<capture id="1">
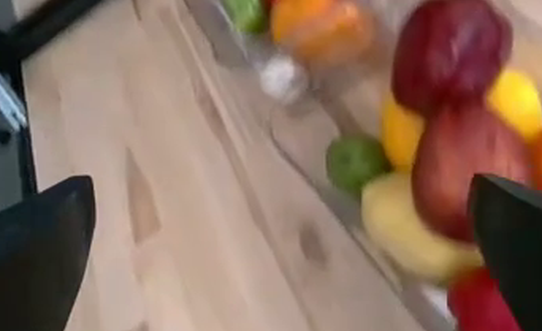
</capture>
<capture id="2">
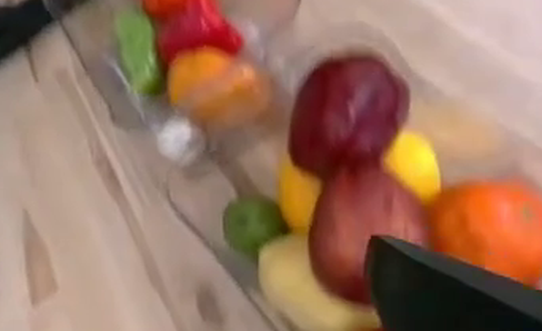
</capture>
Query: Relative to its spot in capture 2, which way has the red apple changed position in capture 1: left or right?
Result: Right
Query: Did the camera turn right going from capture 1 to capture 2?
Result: Yes
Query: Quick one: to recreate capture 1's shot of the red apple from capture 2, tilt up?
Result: No
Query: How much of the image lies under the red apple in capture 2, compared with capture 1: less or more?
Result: Less
